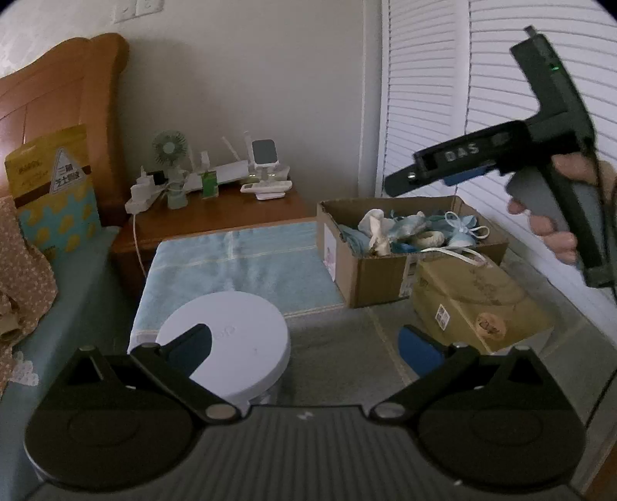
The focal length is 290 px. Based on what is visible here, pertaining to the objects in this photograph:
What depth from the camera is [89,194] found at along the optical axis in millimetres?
587

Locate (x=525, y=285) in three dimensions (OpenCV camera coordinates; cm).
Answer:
(29.8, 3.6, 30.7)

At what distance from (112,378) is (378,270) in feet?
0.81

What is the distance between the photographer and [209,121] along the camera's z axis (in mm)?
806

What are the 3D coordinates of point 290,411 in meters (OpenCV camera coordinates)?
(-0.003, 0.035, 0.060)

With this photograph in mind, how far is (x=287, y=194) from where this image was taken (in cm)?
75.0

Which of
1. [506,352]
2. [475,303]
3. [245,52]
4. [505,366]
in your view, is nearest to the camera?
[505,366]

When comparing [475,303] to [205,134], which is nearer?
[475,303]

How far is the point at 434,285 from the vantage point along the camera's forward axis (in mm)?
252

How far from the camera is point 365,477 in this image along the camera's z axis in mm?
39

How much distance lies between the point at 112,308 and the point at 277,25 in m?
0.93

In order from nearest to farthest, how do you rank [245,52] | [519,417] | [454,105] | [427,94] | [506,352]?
[519,417] → [506,352] → [454,105] → [427,94] → [245,52]

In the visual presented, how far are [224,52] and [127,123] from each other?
38.3 cm

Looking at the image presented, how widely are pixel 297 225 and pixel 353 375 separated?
0.28 metres

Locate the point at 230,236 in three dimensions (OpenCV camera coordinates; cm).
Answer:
(-11.7, -3.5, 43.9)

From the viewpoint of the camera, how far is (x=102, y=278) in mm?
515

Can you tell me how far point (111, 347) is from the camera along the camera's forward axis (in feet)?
1.71

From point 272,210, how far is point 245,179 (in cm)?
21.8

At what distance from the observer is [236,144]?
86.6 cm

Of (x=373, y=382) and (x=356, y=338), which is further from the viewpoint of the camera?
(x=356, y=338)

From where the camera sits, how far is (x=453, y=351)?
0.09m

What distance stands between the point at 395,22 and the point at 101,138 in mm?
922

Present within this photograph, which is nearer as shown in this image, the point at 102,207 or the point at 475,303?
the point at 475,303
